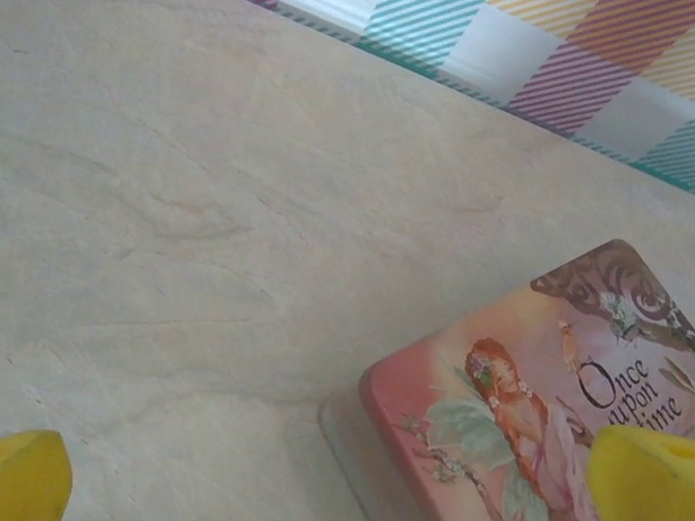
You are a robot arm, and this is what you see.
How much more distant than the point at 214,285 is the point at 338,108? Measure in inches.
4.6
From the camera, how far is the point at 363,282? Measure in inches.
15.0
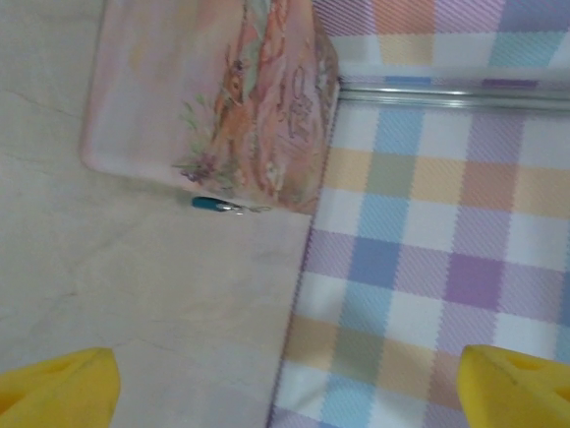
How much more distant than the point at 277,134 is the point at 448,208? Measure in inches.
16.1
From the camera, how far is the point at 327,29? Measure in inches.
25.4
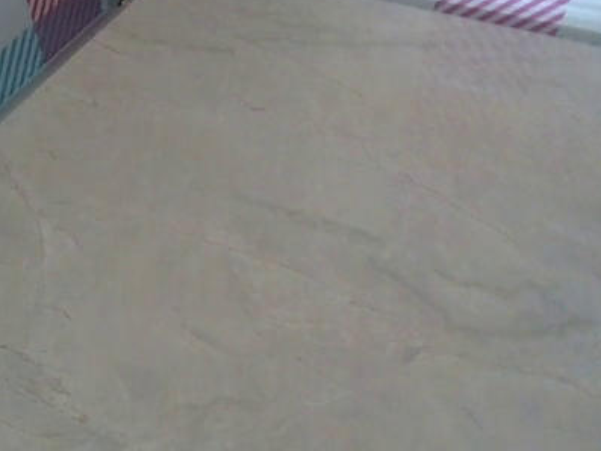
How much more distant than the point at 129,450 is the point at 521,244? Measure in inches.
3.4
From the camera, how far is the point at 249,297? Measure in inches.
10.4
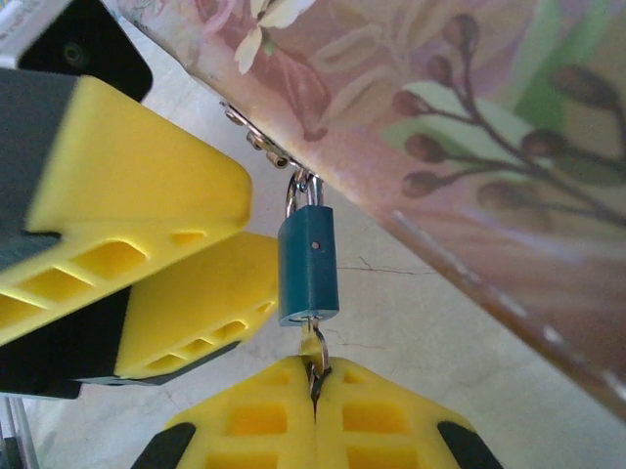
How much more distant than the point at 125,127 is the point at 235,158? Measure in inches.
6.2
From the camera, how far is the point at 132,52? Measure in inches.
6.0
